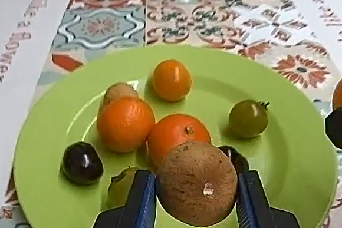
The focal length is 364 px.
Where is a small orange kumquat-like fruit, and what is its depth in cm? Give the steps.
Pixel: (172, 79)
Endpoints: (161, 100), (180, 62)
Size in the image = √((180 - 161)² + (100 - 62)²) = 42 px
Actual size ≈ 3.3 cm
Distance from the camera = focal length · actual size / size in the image = 364 · 3.3 / 42 = 28.6 cm
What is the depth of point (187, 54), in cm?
31.8
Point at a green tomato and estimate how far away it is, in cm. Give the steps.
Pixel: (248, 119)
Endpoints: (244, 140), (251, 99)
Size in the image = √((251 - 244)² + (140 - 99)²) = 42 px
Actual size ≈ 2.9 cm
Distance from the camera = focal length · actual size / size in the image = 364 · 2.9 / 42 = 25.1 cm
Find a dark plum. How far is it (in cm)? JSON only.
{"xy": [81, 165], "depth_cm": 21.1}
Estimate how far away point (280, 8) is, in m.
0.448
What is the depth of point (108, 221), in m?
0.095
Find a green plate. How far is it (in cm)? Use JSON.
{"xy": [295, 178], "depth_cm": 22.5}
